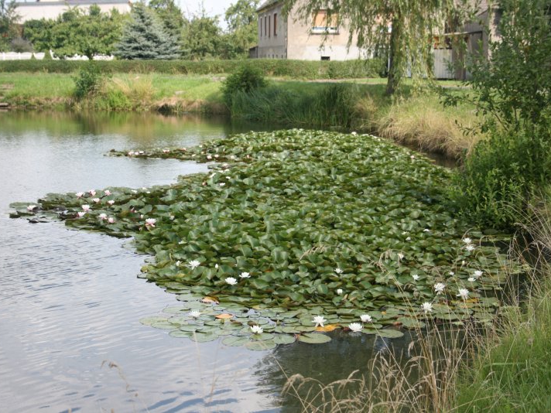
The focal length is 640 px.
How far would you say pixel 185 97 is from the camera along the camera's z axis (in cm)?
2687

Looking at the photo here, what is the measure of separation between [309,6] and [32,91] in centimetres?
1567

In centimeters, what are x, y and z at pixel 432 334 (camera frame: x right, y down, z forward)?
(116, 95, 475)

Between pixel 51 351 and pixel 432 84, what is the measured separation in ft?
44.7

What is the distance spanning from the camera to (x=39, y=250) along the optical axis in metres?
6.79

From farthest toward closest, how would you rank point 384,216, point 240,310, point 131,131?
1. point 131,131
2. point 384,216
3. point 240,310

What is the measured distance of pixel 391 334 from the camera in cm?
467

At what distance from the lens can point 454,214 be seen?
7.94 meters

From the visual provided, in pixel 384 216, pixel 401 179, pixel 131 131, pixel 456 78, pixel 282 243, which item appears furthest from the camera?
pixel 456 78

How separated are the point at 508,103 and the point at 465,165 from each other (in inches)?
37.4

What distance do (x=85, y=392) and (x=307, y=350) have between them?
150 cm

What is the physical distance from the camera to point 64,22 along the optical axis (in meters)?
62.0

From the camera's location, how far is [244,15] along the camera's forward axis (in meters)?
60.9

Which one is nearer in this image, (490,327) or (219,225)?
(490,327)

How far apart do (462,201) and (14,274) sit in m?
5.13

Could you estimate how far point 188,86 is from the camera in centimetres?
2828

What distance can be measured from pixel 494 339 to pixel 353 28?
47.0 feet

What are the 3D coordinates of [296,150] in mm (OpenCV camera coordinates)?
(405, -1108, 12680)

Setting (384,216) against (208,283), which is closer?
(208,283)

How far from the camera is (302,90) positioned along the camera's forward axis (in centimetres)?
2252

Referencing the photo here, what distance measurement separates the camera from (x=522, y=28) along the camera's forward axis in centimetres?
767

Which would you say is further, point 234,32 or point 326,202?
point 234,32

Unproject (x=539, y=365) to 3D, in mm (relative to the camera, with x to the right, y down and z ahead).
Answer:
(1462, 880, 3555)
